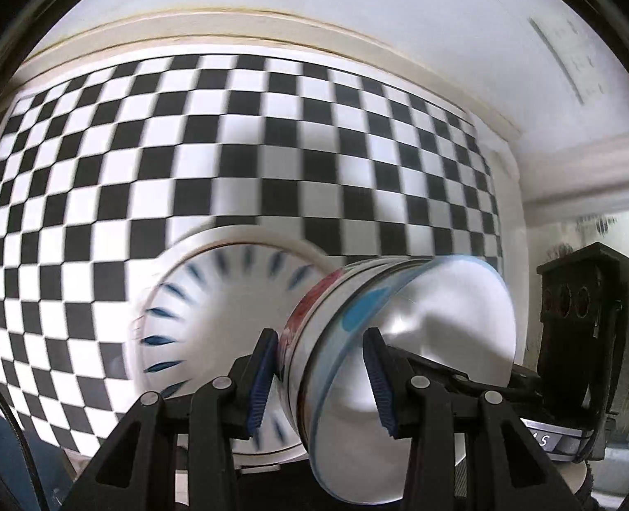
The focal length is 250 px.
Which lies at a shorter distance from the camera: the point at (384, 118) or the checkered cloth seen at (195, 152)?
the checkered cloth seen at (195, 152)
How far is the checkered cloth seen at (195, 152) from the leaf-patterned plate seen at (203, 317)? No need to be exact.
160 mm
what's the real distance the point at (361, 242) to the point at (384, 118)
No need to be exact.
185 mm
Estimate depth: the leaf-patterned plate seen at (203, 317). No need to be exact.
190 mm
Need depth of the point at (115, 352) from the camera. No need to be exact.
172 mm
how far is it the point at (158, 144) to the point at (146, 109)
No need to be exact.
58 mm
